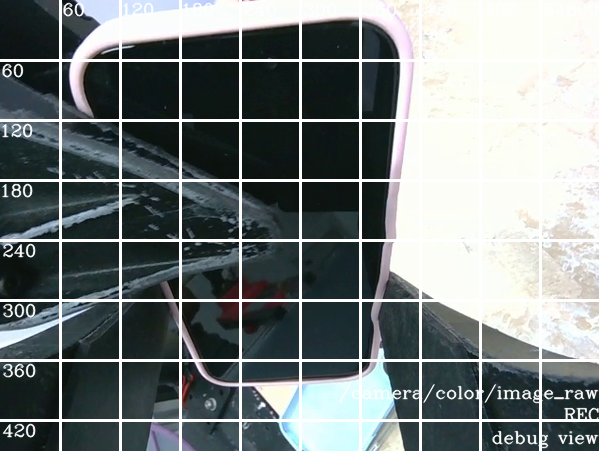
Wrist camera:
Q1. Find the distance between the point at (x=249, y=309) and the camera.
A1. 13.1 centimetres

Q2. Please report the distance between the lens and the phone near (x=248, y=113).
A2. 8.9 centimetres

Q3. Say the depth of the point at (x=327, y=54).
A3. 8.2 centimetres

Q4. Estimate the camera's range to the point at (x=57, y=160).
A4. 8.5 centimetres

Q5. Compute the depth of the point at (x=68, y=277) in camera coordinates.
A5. 10.3 centimetres

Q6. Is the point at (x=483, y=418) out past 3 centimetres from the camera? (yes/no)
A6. yes

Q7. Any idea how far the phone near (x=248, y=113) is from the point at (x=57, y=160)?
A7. 4.3 centimetres

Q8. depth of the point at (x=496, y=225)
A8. 29.5 centimetres

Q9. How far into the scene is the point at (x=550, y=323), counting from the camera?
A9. 26.5 centimetres

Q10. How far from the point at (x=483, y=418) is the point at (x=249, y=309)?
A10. 7.7 centimetres

